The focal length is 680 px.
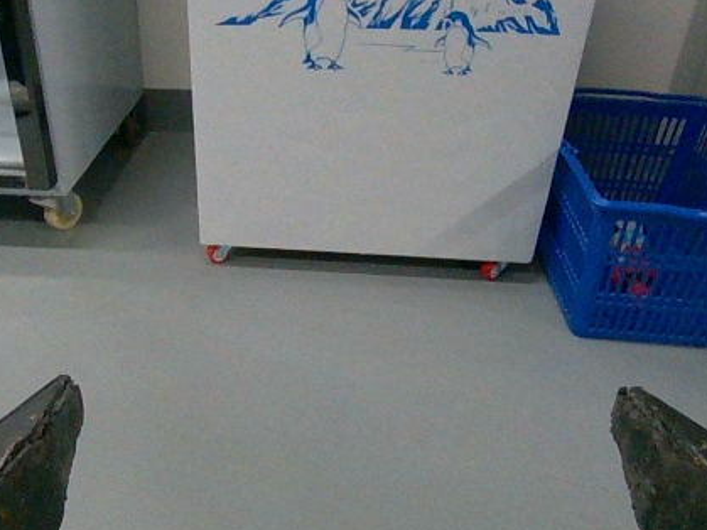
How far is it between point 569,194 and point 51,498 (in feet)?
3.075

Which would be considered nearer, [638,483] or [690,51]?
[638,483]

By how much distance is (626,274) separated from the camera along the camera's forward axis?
91.4 cm

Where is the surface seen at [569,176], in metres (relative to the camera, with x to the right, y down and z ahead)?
(0.291, -0.121, 0.947)

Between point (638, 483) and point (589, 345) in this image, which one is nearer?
point (638, 483)

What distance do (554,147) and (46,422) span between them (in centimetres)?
93.3

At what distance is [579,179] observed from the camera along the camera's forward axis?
0.905 meters

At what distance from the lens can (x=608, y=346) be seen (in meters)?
0.953

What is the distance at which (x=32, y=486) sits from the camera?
0.080m

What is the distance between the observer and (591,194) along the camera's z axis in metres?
0.871

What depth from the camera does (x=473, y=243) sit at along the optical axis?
3.349 feet

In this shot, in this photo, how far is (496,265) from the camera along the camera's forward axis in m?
1.057

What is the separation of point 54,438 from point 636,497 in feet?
0.265

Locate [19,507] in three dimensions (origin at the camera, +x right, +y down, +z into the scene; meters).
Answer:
(-0.040, 0.029, 0.077)

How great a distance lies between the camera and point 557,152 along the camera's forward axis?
952 millimetres

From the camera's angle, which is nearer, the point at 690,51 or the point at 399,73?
the point at 399,73

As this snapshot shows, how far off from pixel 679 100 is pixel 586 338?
489mm

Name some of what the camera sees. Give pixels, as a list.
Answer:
- bare grey floor (302,409)
